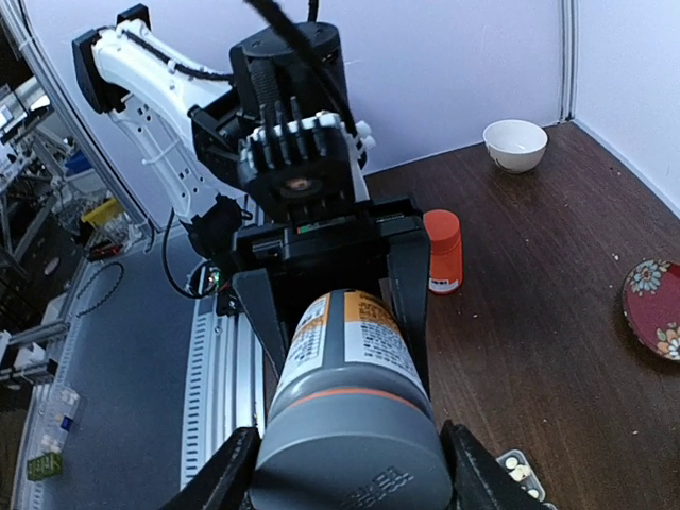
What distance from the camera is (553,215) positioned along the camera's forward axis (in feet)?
1.657

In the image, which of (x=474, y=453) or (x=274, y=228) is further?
(x=274, y=228)

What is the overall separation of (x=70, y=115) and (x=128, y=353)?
473 mm

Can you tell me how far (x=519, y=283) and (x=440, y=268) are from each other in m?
0.121

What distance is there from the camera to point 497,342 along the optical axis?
0.401 m

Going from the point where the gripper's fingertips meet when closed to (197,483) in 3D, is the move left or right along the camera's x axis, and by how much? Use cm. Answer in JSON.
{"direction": "left", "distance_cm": 3.3}

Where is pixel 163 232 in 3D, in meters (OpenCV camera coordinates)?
(-0.420, -0.047, 0.759)

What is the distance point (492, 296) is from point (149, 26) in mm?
540

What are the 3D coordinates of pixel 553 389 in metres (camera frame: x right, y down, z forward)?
(0.234, 0.155, 0.340)

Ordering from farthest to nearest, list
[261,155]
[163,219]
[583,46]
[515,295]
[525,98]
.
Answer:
[163,219]
[525,98]
[583,46]
[515,295]
[261,155]

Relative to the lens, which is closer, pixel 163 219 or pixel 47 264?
pixel 163 219

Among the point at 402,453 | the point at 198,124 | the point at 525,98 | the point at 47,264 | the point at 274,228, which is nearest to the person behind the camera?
the point at 402,453

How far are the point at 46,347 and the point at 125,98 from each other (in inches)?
25.63

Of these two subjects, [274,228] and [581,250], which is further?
[581,250]

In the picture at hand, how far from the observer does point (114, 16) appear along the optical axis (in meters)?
0.446

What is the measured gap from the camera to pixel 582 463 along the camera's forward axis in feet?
0.897

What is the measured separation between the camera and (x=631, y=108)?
0.491 metres

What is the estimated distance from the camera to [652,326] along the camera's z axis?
0.330m

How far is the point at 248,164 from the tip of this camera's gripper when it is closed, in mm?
86

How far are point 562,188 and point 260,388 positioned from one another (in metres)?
0.570

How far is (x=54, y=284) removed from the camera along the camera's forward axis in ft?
7.682

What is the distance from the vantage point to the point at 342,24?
54.1cm

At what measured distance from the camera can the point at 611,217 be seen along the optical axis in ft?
1.532

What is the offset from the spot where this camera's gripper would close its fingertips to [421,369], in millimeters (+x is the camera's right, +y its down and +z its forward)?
(31, -4, 56)

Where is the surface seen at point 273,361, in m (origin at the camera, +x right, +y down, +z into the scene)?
(-0.032, 0.048, 0.152)

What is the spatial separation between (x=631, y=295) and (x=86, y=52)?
69.9cm

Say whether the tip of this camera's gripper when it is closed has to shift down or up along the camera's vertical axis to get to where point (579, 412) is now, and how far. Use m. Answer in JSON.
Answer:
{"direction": "down", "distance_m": 0.121}
